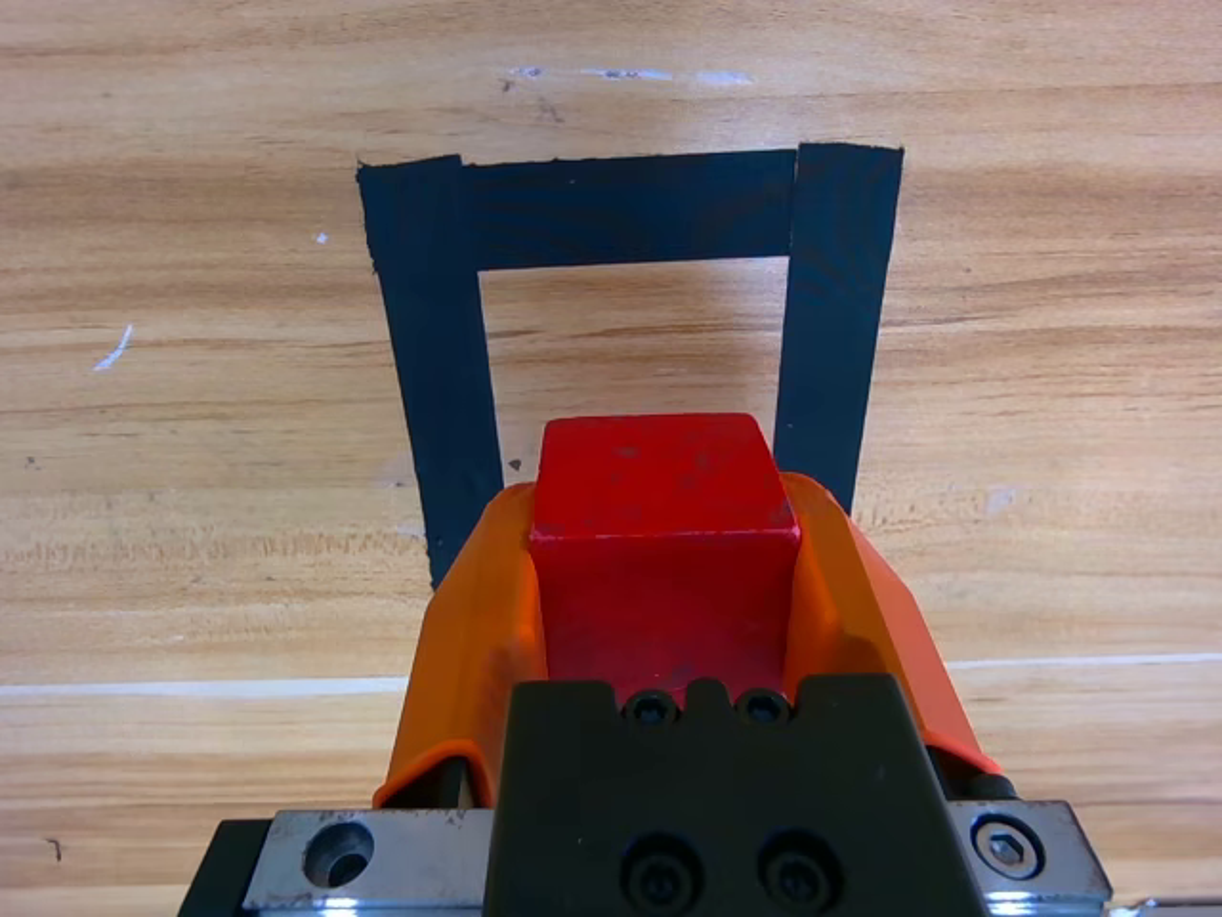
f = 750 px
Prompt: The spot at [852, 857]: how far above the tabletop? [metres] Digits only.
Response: 0.112

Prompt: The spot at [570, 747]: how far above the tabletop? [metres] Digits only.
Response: 0.100

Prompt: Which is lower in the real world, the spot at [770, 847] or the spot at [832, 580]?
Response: spot at [832, 580]

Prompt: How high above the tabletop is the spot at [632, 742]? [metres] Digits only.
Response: 0.099

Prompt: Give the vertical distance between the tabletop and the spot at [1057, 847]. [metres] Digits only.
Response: 0.106

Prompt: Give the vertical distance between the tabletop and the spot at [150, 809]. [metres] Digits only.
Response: 0.000

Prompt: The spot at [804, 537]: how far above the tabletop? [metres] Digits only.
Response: 0.055

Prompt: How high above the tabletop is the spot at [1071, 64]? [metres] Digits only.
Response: 0.000

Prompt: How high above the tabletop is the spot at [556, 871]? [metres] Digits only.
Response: 0.112

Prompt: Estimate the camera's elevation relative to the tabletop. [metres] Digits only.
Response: 0.150

